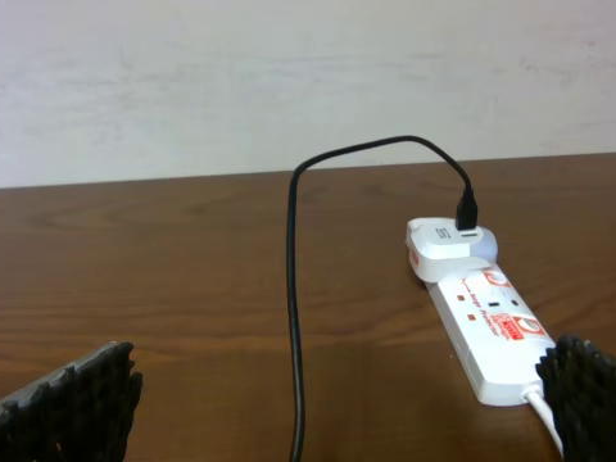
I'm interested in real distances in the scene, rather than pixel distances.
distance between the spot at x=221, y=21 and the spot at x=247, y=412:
46 centimetres
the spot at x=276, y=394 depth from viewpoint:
29 centimetres
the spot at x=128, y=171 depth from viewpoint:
62 centimetres
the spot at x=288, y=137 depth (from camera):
60 centimetres
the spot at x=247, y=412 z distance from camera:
28 centimetres
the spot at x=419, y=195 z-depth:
52 centimetres
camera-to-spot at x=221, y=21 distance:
52 centimetres
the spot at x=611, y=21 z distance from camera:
53 centimetres
